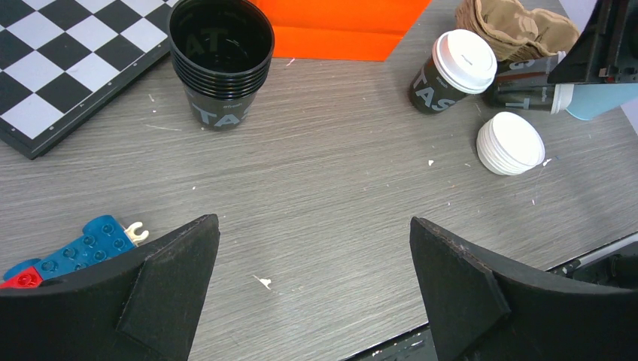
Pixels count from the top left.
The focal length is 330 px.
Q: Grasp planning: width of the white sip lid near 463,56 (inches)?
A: It measures about 3 in.
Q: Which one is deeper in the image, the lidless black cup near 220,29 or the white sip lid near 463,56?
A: It would be the white sip lid.
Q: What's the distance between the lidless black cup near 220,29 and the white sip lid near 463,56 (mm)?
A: Roughly 292 mm.
